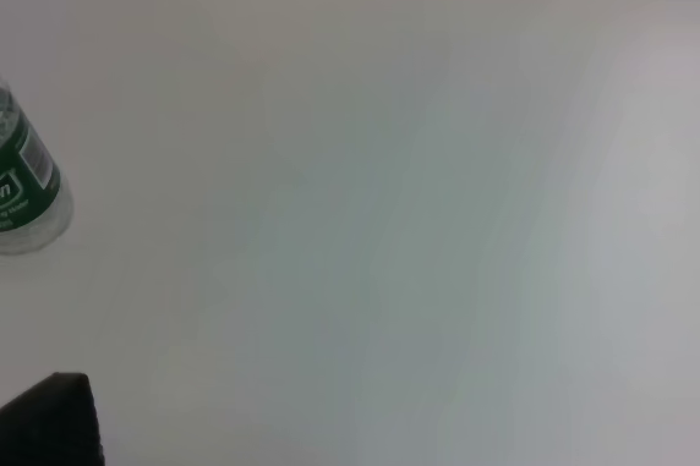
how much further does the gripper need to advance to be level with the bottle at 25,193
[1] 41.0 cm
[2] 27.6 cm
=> [2]
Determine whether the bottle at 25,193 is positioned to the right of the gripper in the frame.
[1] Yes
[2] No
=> [2]
